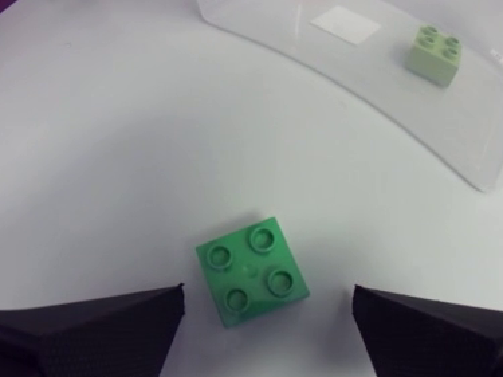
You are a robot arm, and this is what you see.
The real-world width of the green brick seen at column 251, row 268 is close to 3.1 cm.
